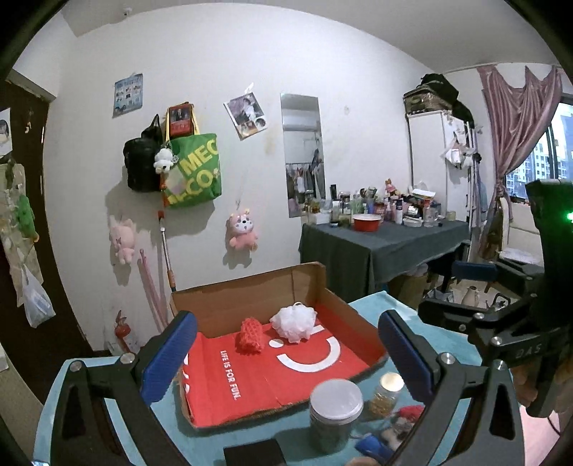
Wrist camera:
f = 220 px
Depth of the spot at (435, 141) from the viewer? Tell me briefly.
The spot at (435, 141) sits about 140 cm away.

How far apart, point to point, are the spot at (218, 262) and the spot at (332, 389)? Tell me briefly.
The distance is about 123 cm.

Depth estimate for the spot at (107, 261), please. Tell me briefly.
It's roughly 104 cm from the lens.

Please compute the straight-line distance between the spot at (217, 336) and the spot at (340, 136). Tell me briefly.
Straight line: 151 cm.

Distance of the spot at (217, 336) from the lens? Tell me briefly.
Approximately 47 cm.

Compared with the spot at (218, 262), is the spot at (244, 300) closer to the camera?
yes

